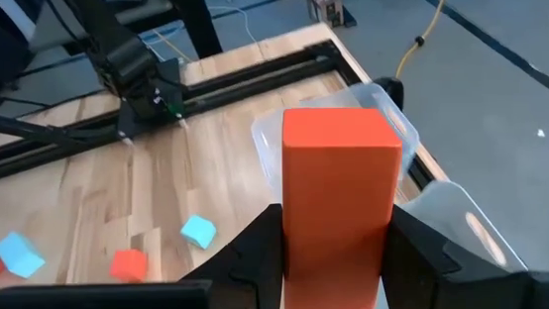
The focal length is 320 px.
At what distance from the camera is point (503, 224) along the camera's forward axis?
1.21 m

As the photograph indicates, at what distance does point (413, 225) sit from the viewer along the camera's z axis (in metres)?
0.08

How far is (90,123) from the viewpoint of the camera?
2.182 ft

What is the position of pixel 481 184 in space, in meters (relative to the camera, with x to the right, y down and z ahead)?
(0.914, 0.134, 1.347)

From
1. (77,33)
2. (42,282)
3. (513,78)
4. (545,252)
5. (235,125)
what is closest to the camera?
(42,282)

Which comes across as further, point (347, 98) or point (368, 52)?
point (368, 52)

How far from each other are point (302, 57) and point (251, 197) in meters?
0.33

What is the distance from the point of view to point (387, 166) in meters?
0.08

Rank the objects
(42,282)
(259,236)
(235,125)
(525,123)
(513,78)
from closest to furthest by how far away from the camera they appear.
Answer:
(259,236)
(42,282)
(235,125)
(525,123)
(513,78)

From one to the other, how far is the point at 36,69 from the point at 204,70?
2943 mm

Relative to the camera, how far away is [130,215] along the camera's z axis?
1.692 feet

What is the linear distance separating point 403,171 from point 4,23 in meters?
3.93

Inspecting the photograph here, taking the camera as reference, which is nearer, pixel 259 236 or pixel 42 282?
pixel 259 236

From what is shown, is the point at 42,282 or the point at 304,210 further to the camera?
the point at 42,282

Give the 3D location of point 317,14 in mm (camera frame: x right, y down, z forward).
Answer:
(326, -1045, 2394)

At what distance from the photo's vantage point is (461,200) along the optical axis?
1.102ft

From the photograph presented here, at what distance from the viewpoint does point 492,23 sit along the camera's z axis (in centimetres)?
211.7

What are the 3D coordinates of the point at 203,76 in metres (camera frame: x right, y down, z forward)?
(-0.154, -0.171, 0.724)

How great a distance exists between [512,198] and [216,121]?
4.310 ft

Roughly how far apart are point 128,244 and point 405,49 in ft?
7.00

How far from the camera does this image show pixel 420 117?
66.17 inches

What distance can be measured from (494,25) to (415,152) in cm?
228.5

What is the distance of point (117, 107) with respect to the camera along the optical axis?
2.362 feet
